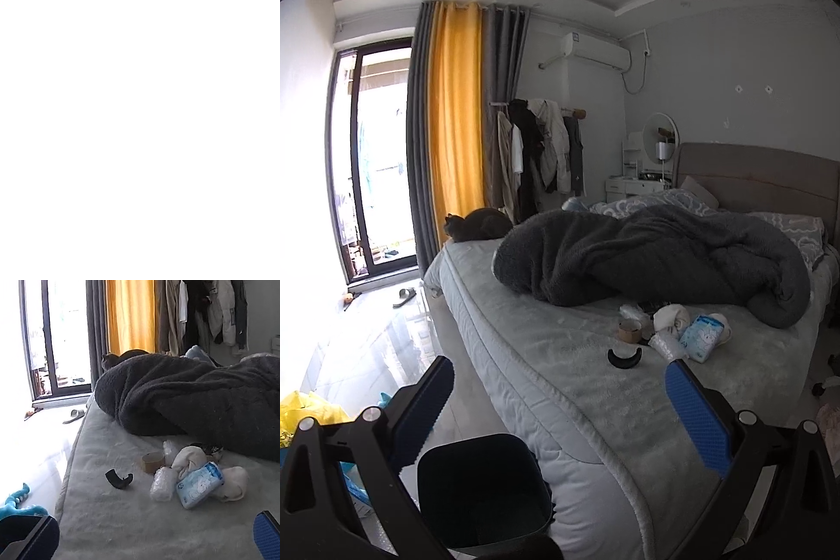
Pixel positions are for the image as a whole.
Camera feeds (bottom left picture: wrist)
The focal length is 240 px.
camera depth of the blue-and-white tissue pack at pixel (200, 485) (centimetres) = 35.2
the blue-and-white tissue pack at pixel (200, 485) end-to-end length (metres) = 0.077
